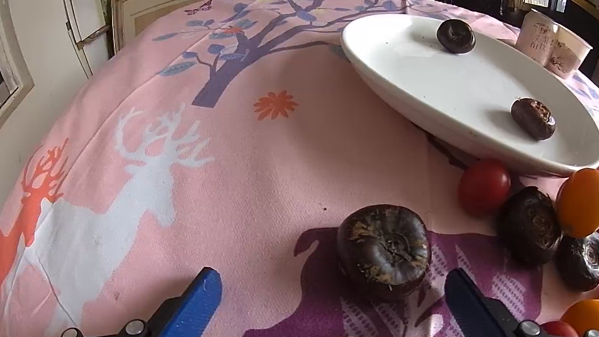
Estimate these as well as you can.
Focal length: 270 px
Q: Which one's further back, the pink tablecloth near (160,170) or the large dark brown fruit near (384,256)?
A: The pink tablecloth sits farther back.
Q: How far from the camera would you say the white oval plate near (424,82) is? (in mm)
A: I'd say 205mm.
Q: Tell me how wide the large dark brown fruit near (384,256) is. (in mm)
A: About 38mm.
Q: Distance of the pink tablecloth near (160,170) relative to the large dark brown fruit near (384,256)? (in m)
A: Best guess: 0.142m.
